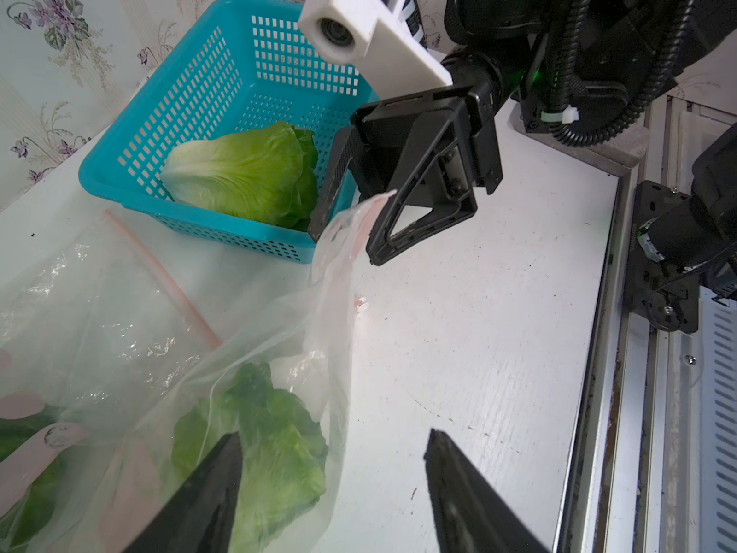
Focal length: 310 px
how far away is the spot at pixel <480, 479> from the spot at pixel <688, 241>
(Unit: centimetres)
~45 cm
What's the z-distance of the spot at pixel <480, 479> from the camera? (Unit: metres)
That's 0.08 m.
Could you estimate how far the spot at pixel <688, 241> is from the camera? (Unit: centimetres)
Estimated at 38 cm.
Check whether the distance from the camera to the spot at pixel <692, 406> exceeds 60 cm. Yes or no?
no
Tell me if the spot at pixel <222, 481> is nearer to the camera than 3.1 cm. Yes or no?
no
